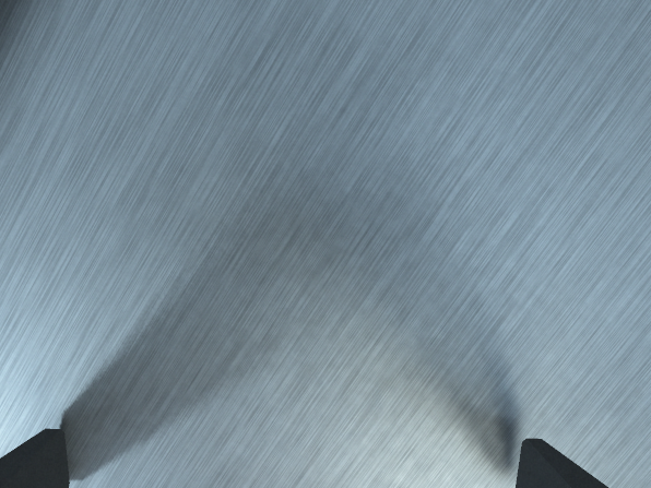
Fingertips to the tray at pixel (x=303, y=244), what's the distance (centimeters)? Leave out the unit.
4.2
